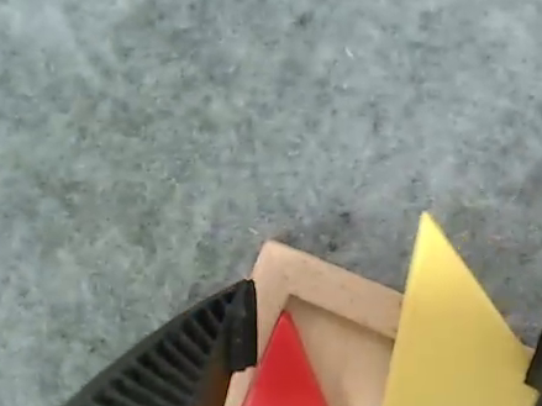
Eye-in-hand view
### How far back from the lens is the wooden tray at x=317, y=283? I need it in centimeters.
13.5 cm

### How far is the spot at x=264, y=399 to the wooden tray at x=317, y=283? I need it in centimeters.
3.0 cm

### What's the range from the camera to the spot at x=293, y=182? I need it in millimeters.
141 mm

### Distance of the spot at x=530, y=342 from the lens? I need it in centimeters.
13.0 cm

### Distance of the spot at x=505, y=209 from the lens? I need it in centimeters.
13.2 cm

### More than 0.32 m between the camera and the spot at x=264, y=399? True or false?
false

